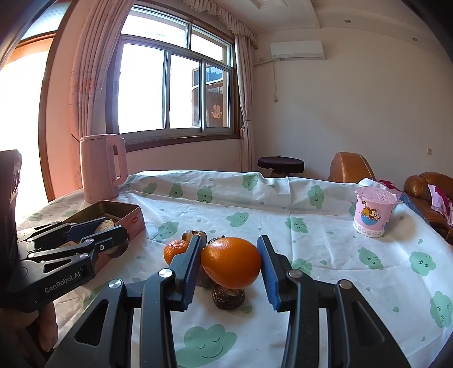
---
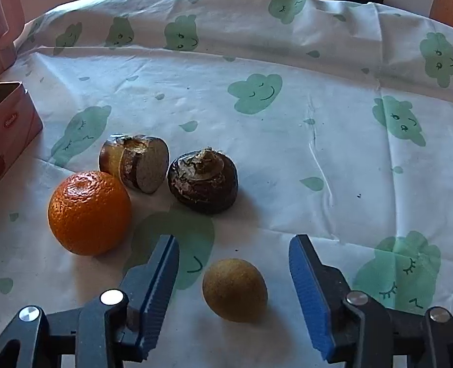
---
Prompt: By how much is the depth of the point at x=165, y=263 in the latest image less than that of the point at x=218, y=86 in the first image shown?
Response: 1.93 meters

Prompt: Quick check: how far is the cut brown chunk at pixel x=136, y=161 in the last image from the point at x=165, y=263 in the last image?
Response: 0.07 meters

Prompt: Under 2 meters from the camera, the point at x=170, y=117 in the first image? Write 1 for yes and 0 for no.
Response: 1

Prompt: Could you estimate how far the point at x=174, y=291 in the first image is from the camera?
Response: 0.07 meters

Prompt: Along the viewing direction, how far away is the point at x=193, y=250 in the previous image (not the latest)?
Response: 0.10 meters

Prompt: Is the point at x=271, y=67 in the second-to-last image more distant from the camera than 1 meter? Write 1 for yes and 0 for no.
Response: 1

